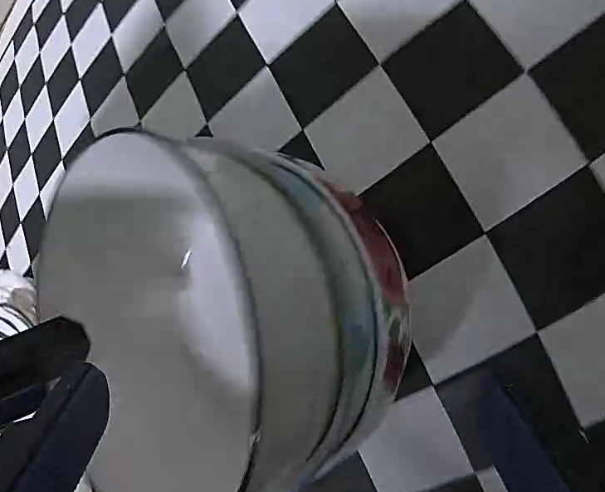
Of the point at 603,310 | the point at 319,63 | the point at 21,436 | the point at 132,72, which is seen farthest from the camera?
the point at 132,72

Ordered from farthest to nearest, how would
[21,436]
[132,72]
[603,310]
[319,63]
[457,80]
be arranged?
[132,72] → [319,63] → [457,80] → [603,310] → [21,436]

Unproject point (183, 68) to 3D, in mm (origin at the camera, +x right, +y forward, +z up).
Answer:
(-61, 249, 92)

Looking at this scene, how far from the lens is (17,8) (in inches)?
15.89

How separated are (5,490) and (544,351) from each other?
15.5 cm

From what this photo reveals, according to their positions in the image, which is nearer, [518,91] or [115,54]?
[518,91]

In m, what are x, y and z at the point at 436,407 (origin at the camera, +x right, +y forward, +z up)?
(0.049, 0.175, -0.059)

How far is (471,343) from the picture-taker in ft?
0.550

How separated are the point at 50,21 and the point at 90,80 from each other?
0.355 ft

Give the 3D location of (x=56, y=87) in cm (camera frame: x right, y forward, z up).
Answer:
(-18.5, 34.0, 11.8)

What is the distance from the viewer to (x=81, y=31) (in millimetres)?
320

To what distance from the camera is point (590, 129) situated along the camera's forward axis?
0.468 ft

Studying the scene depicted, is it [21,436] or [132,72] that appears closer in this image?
[21,436]

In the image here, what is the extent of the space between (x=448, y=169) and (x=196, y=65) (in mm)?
142

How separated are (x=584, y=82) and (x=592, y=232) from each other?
4.9cm

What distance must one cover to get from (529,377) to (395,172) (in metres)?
0.087

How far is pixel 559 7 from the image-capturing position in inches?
5.68

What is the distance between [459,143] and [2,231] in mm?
398

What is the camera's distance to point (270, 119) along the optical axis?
21.6cm

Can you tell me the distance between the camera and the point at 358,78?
19.0 cm

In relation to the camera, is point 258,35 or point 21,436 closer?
point 21,436

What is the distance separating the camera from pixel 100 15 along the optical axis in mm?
303

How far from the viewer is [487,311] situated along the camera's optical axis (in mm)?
165
